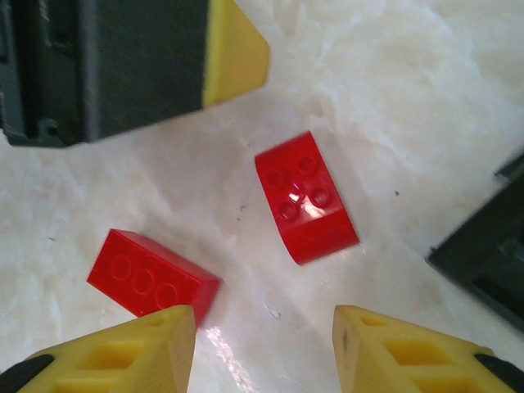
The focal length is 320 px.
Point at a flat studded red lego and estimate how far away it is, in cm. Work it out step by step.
Pixel: (151, 274)
Endpoints: (99, 253), (207, 312)
Size in the image = √((207 - 99)² + (312 - 253)²) = 123 px
Physical size ≈ 6.7 cm
Depth = focal length × physical size / size in the image = 320 × 6.7 / 123 = 17.4 cm
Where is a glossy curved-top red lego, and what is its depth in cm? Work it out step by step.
Pixel: (304, 197)
Endpoints: (279, 145), (327, 254)
Size in the image = √((327 - 279)² + (254 - 145)²) = 119 px
Physical size ≈ 5.8 cm
Depth = focal length × physical size / size in the image = 320 × 5.8 / 119 = 15.6 cm
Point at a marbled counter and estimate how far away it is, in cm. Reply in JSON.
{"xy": [426, 98], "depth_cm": 15.8}
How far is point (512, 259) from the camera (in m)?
0.10
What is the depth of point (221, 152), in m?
0.19
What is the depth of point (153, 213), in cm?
19.5
